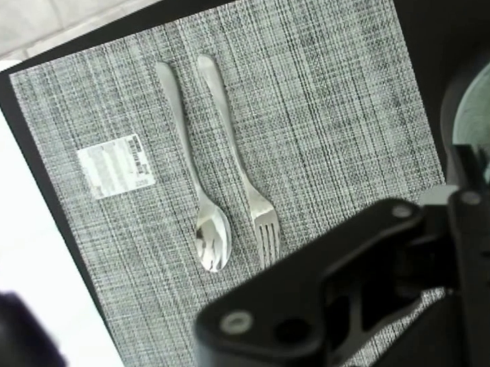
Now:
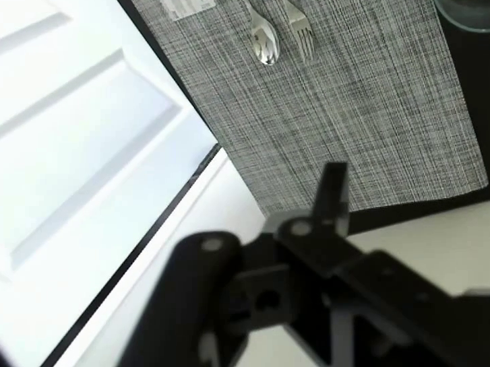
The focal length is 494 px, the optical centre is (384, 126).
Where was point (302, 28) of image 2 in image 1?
[268, 223]
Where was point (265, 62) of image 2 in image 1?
[208, 267]
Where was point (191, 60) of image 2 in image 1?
[110, 253]
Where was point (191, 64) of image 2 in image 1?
[108, 259]
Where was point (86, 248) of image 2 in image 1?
out of view
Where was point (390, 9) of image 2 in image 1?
hidden
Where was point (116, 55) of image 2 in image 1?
hidden
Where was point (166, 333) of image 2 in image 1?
on the gripper
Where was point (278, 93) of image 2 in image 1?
hidden
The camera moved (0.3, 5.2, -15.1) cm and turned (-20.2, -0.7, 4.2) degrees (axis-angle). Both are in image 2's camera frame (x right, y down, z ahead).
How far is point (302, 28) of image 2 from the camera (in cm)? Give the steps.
Same point in image 1: (268, 223)
Lens distortion: small
Without the rotation = (268, 223) rotated by (20.2, 0.7, -4.2) degrees = (276, 55)
Disparity in y = 55 - 28 = 27 px
Pixels from centre = 55 - 126 = -71 px
Depth = (focal length * move down - pixels from centre * move ahead) / disparity = (494 * 5.2 - (-71) * (-15.1)) / 27 = (2568.8 - 1072.1) / 27 = 1496.7 / 27 = 55.4 cm
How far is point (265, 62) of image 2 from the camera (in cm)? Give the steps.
Same point in image 1: (208, 267)
Lens distortion: small
Without the rotation = (208, 267) rotated by (20.2, 0.7, -4.2) degrees = (226, 101)
Disparity in x = 226 - 265 = -39 px
Pixels from centre = 226 - 384 = -158 px
Depth = (focal length * move right - pixels from centre * move ahead) / disparity = (494 * 0.3 - (-158) * (-15.1)) / (-39) = (148.2 - 2385.8) / (-39) = -2237.6 / (-39) = 57.4 cm
